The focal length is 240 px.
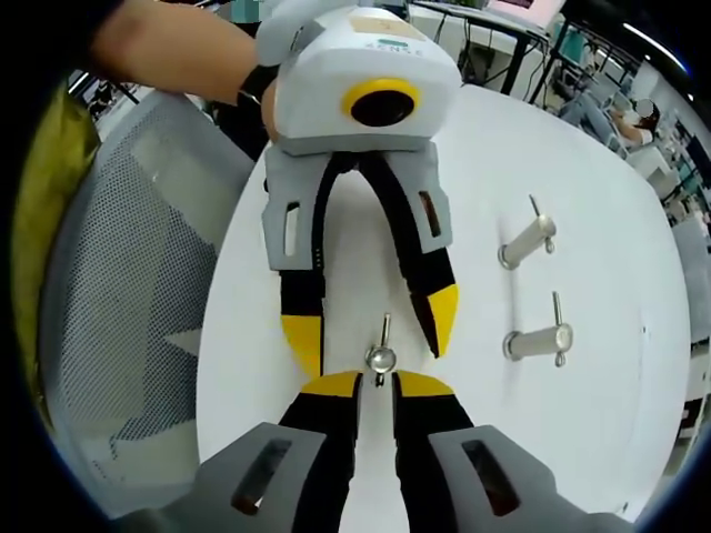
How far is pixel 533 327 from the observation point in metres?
0.172

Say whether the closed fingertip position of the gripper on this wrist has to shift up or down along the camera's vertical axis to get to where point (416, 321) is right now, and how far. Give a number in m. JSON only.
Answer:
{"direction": "up", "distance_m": 0.021}

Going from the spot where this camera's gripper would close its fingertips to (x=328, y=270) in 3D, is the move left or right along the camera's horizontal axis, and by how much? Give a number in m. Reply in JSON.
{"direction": "left", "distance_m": 0.037}

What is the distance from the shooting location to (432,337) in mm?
136

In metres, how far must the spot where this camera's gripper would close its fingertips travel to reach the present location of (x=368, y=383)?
0.041

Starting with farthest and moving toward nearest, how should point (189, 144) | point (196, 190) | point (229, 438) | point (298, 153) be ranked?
point (196, 190), point (189, 144), point (229, 438), point (298, 153)

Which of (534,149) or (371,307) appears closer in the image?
(371,307)

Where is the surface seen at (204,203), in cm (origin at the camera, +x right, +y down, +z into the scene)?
(-18.7, -7.4, 21.3)

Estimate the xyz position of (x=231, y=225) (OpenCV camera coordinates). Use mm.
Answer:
(-140, -44, 208)

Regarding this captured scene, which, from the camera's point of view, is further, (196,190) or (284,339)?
(196,190)

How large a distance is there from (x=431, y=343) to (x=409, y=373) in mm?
39

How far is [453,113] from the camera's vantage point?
0.281 m

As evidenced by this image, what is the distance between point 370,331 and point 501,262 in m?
0.133

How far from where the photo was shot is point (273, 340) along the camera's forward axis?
6.66 inches

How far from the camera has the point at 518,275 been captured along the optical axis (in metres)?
0.190

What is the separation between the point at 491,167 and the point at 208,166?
1.074ft

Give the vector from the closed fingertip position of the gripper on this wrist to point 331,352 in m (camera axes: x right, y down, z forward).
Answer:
(-0.032, 0.001, 0.042)

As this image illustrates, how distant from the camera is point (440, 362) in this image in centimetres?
16.4

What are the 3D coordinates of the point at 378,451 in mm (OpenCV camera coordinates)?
(7, 138, 138)

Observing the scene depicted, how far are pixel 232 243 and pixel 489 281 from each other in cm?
24.1

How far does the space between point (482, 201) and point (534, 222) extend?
0.084 m

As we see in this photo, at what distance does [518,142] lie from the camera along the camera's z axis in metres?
0.265

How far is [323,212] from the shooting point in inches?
4.71

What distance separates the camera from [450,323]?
5.25 inches

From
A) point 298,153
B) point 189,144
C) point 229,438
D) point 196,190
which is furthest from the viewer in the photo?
point 196,190

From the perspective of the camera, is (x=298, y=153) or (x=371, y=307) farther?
(x=371, y=307)

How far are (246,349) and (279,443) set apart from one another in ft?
0.458
